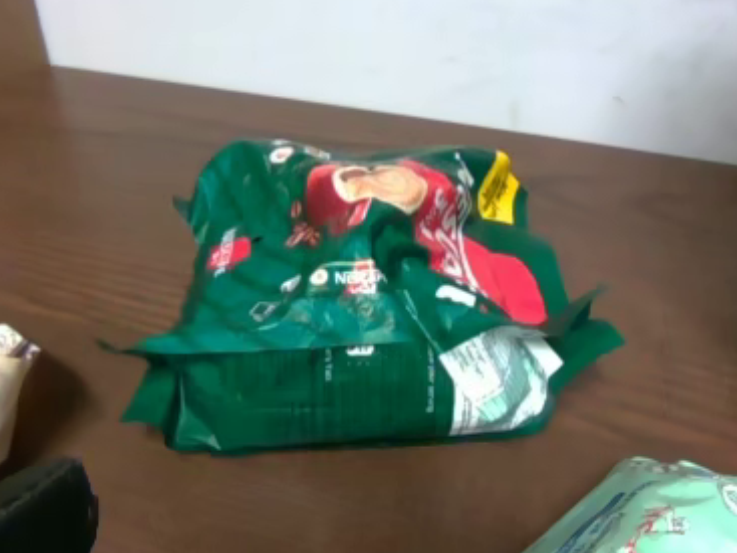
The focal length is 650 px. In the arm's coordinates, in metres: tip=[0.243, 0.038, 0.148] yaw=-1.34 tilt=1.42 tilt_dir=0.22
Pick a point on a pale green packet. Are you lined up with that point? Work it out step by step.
Pale green packet: at (673, 529)
Where the gripper would land, going straight down: below the picture
Error right in the picture ≈ 0.095 m
Error up in the picture ≈ 0.068 m
Picture right, in the arm's axes = (cos(yaw), sin(yaw)) = (cos(-1.34), sin(-1.34)) = (0.229, -0.973)
Picture up, in the arm's axes = (-sin(yaw), cos(yaw)) = (0.973, 0.229)
Move = error right × picture right + error up × picture up = 0.095 × (0.229, -0.973) + 0.068 × (0.973, 0.229) = (0.088, -0.077) m
New position = tip + move = (0.243, 0.038) + (0.088, -0.077) = (0.331, -0.039) m
Length of the move = √(0.088² + (-0.077)²) = 0.117 m
Lined up (within 0.02 m)? 0.117 ≥ 0.02, so no
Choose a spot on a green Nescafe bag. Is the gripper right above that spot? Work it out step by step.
Green Nescafe bag: at (384, 326)
Where the gripper would land, going straight down: below the picture
Error right in the picture ≈ -0.004 m
Error up in the picture ≈ 0.153 m
Picture right, in the arm's axes = (cos(yaw), sin(yaw)) = (cos(-1.34), sin(-1.34)) = (0.229, -0.973)
Picture up, in the arm's axes = (-sin(yaw), cos(yaw)) = (0.973, 0.229)
Move = error right × picture right + error up × picture up = -0.004 × (0.229, -0.973) + 0.153 × (0.973, 0.229) = (0.148, 0.039) m
New position = tip + move = (0.243, 0.038) + (0.148, 0.039) = (0.391, 0.077) m
Length of the move = √(0.148² + 0.039²) = 0.153 m
Lined up (within 0.02 m)? 0.153 ≥ 0.02, so no
